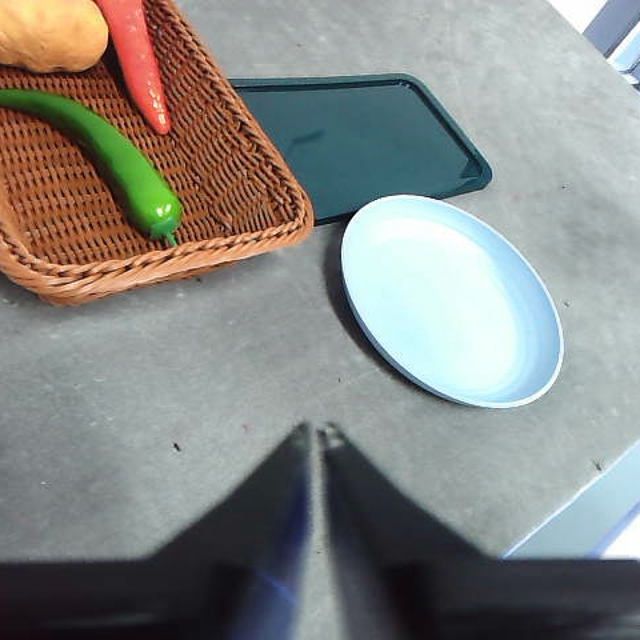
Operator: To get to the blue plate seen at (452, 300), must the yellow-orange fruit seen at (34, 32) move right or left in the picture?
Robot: right
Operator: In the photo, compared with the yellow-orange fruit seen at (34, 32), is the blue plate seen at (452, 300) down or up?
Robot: down
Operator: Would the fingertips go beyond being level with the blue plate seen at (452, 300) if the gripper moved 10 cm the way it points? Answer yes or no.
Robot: no
